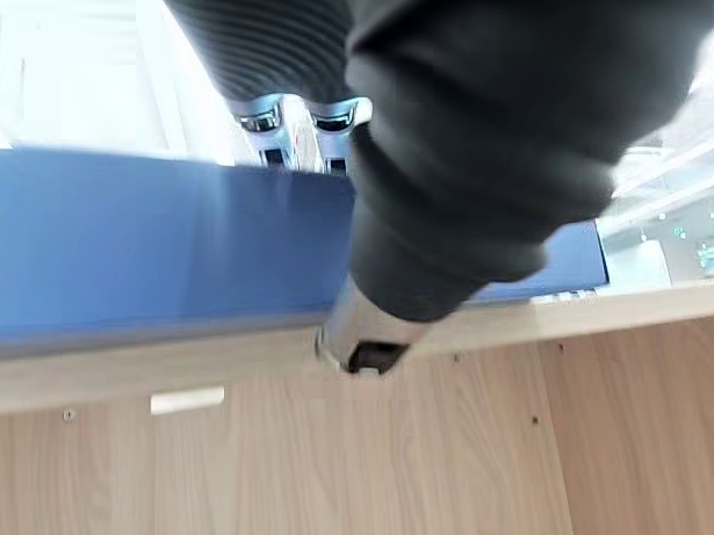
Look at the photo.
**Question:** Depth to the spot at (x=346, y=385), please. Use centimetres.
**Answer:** 35.8 cm

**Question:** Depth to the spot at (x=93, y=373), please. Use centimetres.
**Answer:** 12.5 cm

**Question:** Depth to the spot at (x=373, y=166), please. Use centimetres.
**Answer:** 6.7 cm

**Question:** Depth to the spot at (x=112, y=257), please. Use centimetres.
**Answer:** 10.7 cm

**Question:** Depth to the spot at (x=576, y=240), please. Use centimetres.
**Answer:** 14.0 cm

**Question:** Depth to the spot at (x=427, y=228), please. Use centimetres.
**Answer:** 6.5 cm

